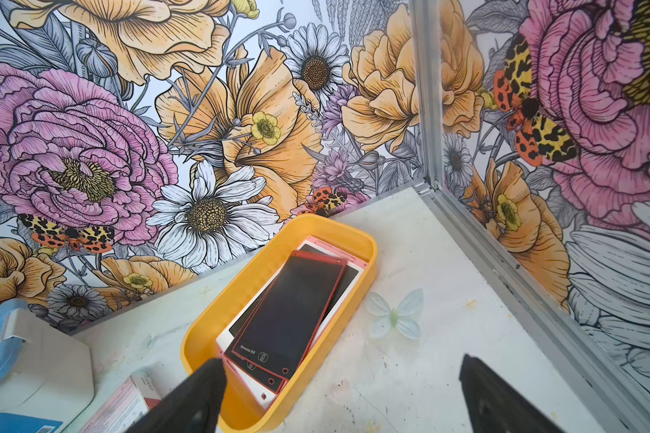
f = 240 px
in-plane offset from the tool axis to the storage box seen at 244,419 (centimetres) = left 14, down 29
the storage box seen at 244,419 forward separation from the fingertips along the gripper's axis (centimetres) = 14
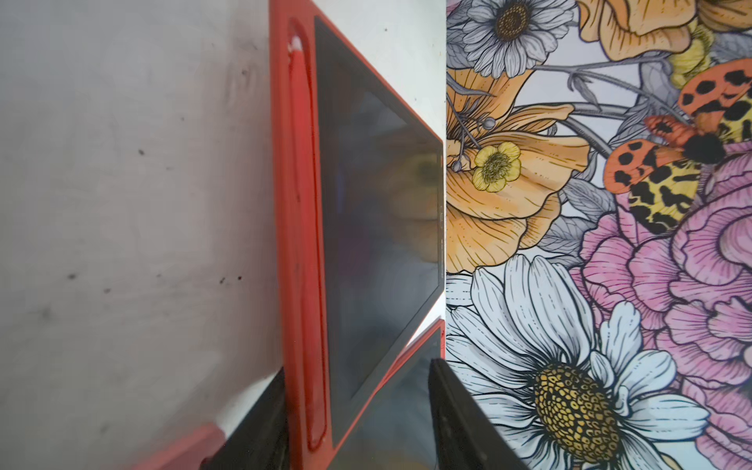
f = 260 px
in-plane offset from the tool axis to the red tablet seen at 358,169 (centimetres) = left 0, up 6
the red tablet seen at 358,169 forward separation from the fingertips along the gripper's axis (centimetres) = 5
